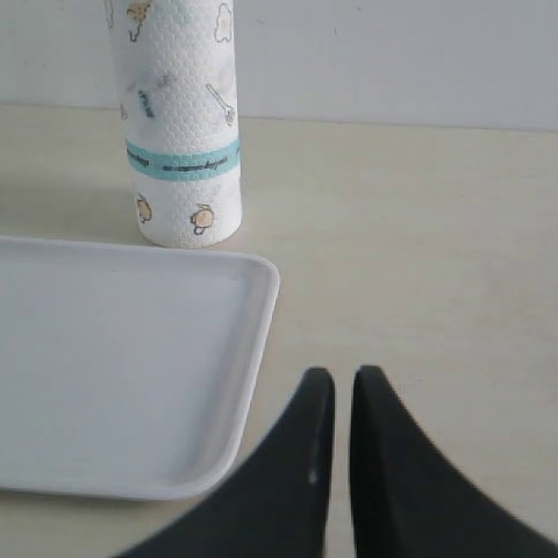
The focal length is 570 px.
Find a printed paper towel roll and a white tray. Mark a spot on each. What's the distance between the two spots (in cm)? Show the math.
Printed paper towel roll: pixel (171, 45), depth ~ 36.3 cm
White tray: pixel (120, 351), depth ~ 35.5 cm
Offset in the image plane ~ 19.3 cm
Depth offset = 36.3 - 35.5 = 0.8 cm
Straight-line distance = sqrt(offset in the image plane**2 + depth offset**2) = sqrt(19.3**2 + 0.8**2) = 19.3 cm
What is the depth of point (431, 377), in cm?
34.9
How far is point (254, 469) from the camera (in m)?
0.079
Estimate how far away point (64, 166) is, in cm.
55.3
